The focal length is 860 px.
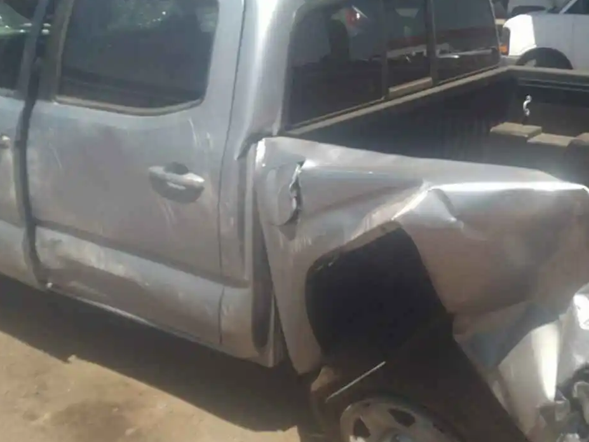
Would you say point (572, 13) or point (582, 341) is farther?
point (572, 13)

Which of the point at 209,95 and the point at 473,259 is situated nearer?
the point at 473,259

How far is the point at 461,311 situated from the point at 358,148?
100 centimetres

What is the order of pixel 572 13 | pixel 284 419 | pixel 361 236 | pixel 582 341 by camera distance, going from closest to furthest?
pixel 582 341 → pixel 361 236 → pixel 284 419 → pixel 572 13

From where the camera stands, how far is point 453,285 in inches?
104

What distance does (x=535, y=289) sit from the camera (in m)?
2.51

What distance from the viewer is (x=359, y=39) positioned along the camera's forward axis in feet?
11.9

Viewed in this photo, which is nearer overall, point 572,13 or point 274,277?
point 274,277

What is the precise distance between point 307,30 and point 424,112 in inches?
35.9

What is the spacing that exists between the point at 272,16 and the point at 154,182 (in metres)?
0.79

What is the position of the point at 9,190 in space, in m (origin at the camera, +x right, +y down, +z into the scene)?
(-1.27, -0.13, 4.00)

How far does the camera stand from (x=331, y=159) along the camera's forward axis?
9.56 feet

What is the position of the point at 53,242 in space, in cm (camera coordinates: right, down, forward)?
(-106, 10, 391)

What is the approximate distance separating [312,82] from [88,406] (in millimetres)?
1813

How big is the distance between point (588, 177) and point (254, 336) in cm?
193

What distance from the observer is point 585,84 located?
4.55m

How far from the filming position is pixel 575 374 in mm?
2349

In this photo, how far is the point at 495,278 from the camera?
8.35 ft

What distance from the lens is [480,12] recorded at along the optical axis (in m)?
4.65

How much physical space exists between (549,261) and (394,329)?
2.92ft

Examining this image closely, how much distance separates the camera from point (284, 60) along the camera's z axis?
3.19 meters

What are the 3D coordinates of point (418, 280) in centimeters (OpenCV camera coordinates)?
(46, 22, 312)

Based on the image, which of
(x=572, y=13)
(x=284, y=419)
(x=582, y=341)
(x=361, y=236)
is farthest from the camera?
(x=572, y=13)
